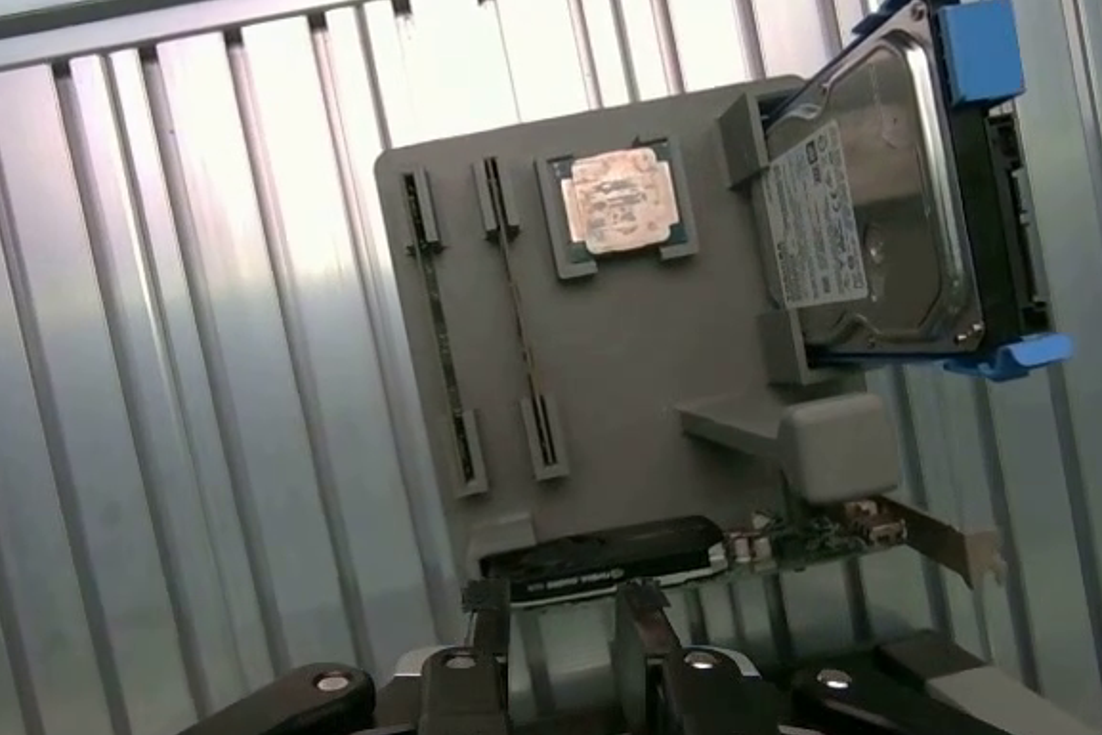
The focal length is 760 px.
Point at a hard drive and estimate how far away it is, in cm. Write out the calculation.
Position in the image: (894, 224)
Endpoints: (863, 38), (918, 356)
Apparent size = √((918 − 863)² + (356 − 38)²) = 323 px
Actual size ≈ 10.2 cm
Distance from the camera = focal length × actual size / apparent size = 760 × 10.2 / 323 = 24.0 cm
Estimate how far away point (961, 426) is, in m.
0.37
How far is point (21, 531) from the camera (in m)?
0.35
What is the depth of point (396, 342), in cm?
35.2
